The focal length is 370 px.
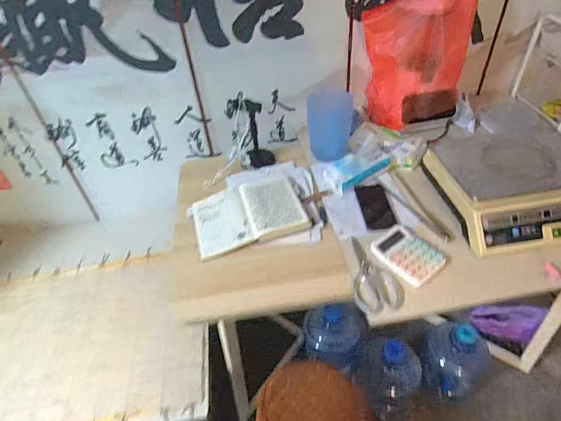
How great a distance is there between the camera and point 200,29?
42.49 inches

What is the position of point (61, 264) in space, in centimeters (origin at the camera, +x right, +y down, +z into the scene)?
(-83.3, 20.3, 139.8)

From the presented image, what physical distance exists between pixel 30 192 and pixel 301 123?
1101 millimetres

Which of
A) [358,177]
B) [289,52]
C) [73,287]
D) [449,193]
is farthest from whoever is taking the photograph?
[73,287]

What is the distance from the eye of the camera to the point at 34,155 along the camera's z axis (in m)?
1.36

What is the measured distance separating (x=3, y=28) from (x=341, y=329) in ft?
4.54

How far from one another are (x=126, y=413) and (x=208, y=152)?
2.825ft

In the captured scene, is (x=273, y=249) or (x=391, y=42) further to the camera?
(x=391, y=42)

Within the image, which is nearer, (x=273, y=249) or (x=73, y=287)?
(x=273, y=249)

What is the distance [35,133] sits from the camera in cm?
130.6

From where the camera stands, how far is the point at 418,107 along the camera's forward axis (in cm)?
113.0

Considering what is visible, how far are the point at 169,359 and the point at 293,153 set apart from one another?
0.73 m

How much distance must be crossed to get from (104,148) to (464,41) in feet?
4.01

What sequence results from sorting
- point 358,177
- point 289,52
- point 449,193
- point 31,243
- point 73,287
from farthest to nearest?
point 31,243, point 73,287, point 289,52, point 358,177, point 449,193

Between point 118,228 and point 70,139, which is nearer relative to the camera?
point 70,139

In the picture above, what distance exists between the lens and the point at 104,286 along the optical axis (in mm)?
1307

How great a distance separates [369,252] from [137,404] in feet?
2.37

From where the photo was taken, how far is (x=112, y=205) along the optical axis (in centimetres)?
144.8

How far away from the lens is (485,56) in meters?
1.28

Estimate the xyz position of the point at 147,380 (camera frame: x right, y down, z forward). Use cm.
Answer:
(-36.6, 46.5, 101.0)

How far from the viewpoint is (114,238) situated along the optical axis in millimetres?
1421

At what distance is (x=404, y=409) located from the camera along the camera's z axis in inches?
48.84

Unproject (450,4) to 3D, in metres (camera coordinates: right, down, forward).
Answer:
(0.454, -0.548, 0.981)
